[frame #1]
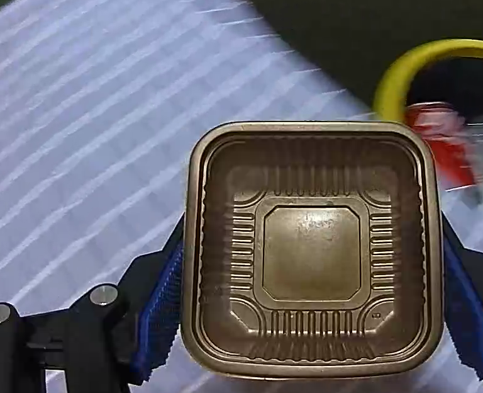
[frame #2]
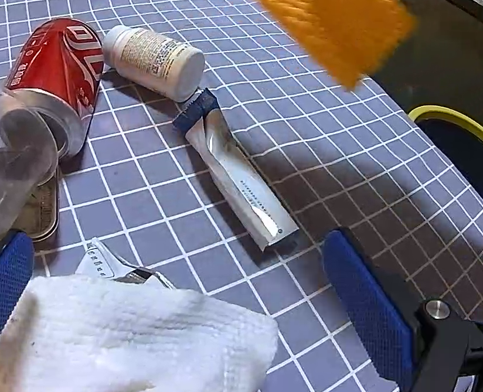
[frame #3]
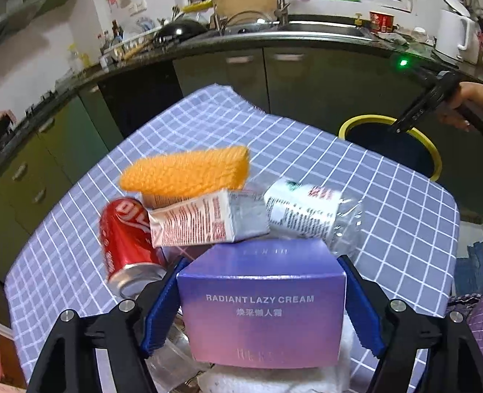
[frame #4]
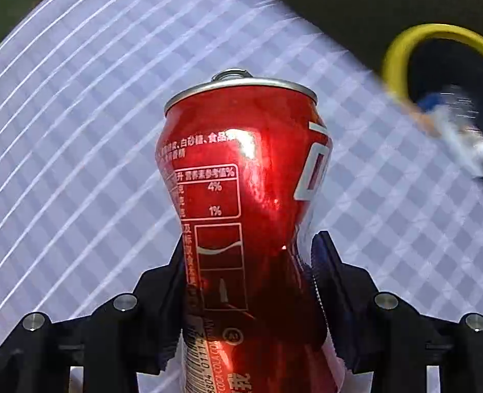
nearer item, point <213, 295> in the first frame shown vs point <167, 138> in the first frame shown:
point <213, 295> in the first frame shown
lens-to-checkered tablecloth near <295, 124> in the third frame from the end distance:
12.1 in
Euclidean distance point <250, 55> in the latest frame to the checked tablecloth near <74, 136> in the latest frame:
6.7 in
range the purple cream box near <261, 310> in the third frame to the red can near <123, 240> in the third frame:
6.5 in
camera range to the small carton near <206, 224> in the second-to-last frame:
6.8 in
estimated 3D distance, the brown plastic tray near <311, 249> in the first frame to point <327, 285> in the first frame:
0.4 in
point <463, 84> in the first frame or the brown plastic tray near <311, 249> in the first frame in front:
the brown plastic tray near <311, 249> in the first frame
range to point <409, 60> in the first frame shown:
13.0 in
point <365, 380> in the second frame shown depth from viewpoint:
7.3 in
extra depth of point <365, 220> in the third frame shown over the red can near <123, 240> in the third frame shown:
1.5 in
